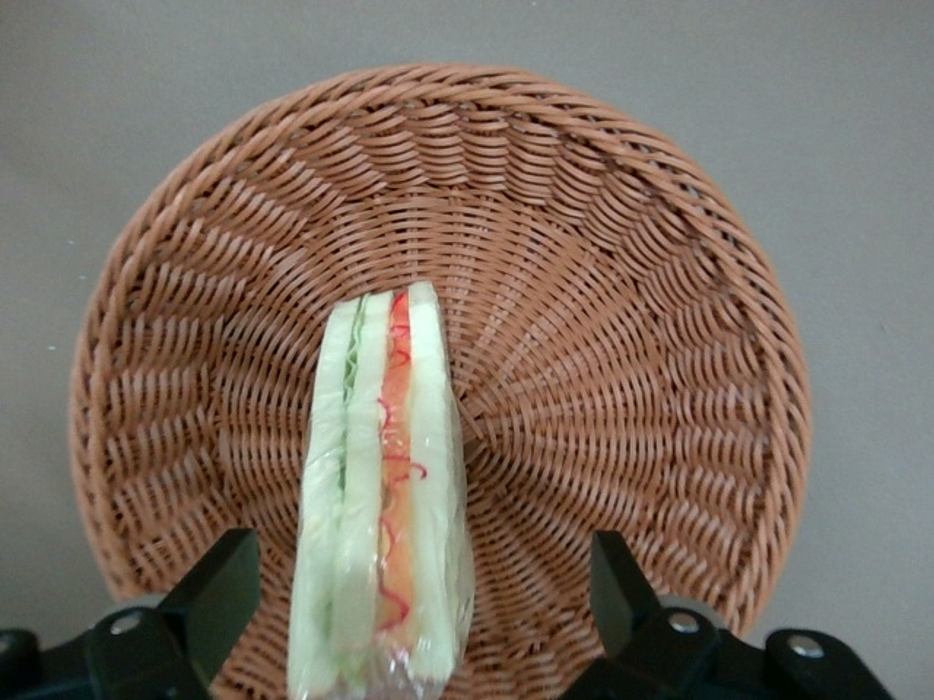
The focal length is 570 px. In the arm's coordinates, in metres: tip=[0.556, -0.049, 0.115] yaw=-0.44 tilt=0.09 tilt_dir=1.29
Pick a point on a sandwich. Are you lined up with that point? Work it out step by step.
Sandwich: pixel (383, 465)
Spot straight below the gripper: (432, 521)
Gap right in the image ≈ -0.017 m
Gap up in the image ≈ 0.014 m
Image right, in the arm's axes = (cos(yaw), sin(yaw)) = (cos(-0.44), sin(-0.44)) = (0.905, -0.426)
Image up, in the arm's axes = (-sin(yaw), cos(yaw)) = (0.426, 0.905)
Move = gap right * image right + gap up * image up = -0.017 * (0.905, -0.426) + 0.014 * (0.426, 0.905) = (-0.009, 0.020) m
Goal = tip + move = (0.556, -0.049) + (-0.009, 0.020) = (0.547, -0.029) m
Length of the move = sqrt((-0.009)^2 + 0.020^2) = 0.022 m
Lined up (within 0.02 m)? 0.022 >= 0.02, so no
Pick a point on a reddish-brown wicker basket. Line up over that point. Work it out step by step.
Reddish-brown wicker basket: pixel (613, 293)
Spot straight below the gripper: (432, 521)
Gap right in the image ≈ 0.077 m
Gap up in the image ≈ 0.072 m
Image right, in the arm's axes = (cos(yaw), sin(yaw)) = (cos(-0.44), sin(-0.44)) = (0.905, -0.426)
Image up, in the arm's axes = (-sin(yaw), cos(yaw)) = (0.426, 0.905)
Move = gap right * image right + gap up * image up = 0.077 * (0.905, -0.426) + 0.072 * (0.426, 0.905) = (0.100, 0.032) m
Goal = tip + move = (0.556, -0.049) + (0.100, 0.032) = (0.656, -0.017) m
Length of the move = sqrt(0.100^2 + 0.032^2) = 0.105 m
Lined up to begin with (within 0.02 m)? 0.105 >= 0.02, so no
